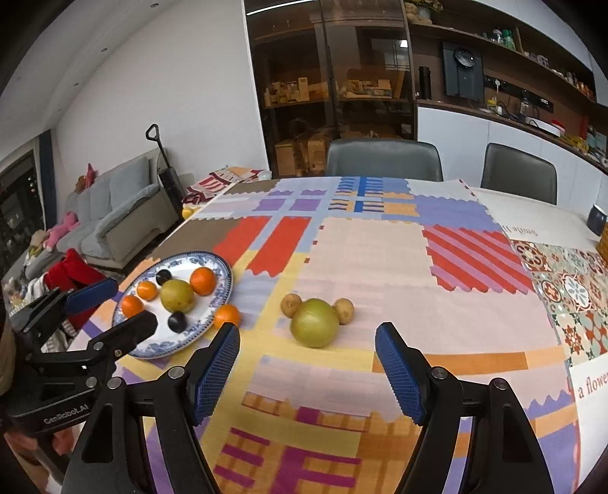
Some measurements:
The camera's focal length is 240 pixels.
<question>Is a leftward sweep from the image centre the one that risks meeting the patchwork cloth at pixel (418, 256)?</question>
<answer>No</answer>
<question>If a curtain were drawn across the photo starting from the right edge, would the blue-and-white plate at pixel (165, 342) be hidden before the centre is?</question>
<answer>No</answer>
